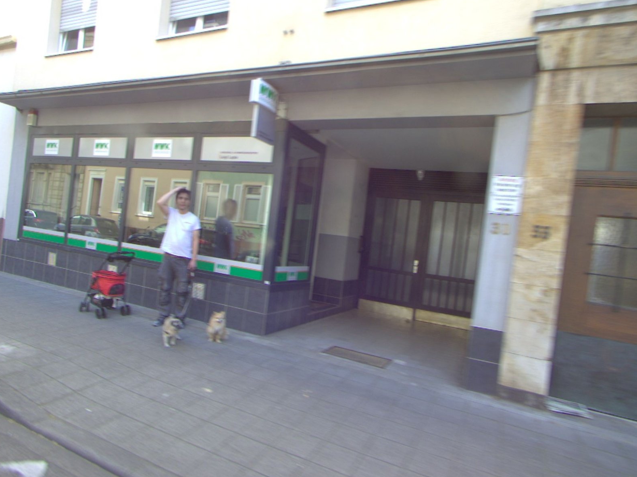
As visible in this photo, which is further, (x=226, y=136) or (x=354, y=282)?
(x=354, y=282)

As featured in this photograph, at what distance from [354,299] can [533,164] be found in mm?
5019

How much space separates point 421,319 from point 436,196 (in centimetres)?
241

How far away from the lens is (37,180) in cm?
797

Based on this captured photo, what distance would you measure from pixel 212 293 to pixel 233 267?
51cm

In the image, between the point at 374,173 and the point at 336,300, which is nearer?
the point at 336,300

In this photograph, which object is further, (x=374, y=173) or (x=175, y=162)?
(x=374, y=173)

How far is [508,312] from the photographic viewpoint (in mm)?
4110

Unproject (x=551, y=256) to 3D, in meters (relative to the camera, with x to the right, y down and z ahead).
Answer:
(2.29, 0.17, 3.98)

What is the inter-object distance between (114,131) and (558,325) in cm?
698

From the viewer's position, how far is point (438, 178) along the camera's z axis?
26.5 feet

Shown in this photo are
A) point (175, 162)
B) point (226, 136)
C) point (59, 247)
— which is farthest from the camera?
point (59, 247)

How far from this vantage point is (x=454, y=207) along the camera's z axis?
7.96 m

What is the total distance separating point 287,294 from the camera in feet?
18.9

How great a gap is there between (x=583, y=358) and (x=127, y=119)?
714 cm

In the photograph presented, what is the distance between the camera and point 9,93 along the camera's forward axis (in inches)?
320

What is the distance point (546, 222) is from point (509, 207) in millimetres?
369

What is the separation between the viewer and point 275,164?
537cm

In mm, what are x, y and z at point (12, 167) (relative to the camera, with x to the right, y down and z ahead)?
(-6229, -1396, 7964)

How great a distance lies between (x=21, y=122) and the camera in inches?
312

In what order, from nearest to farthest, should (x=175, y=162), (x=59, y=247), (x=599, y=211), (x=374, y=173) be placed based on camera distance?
1. (x=599, y=211)
2. (x=175, y=162)
3. (x=59, y=247)
4. (x=374, y=173)

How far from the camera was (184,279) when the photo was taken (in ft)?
17.3

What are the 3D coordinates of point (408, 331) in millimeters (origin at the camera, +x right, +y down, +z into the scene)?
(1558, 1550, 6908)
